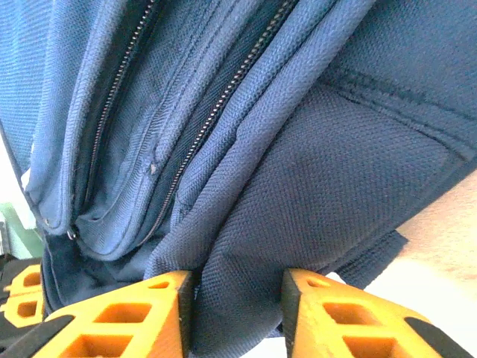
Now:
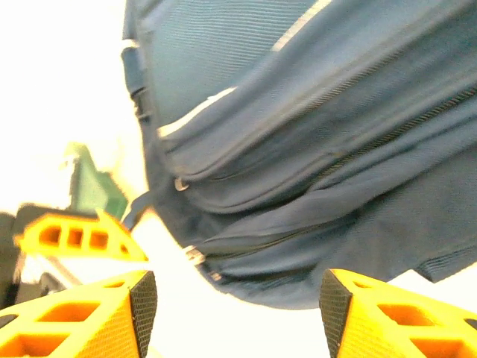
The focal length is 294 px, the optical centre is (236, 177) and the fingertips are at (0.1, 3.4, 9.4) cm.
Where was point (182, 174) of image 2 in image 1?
[49, 229]
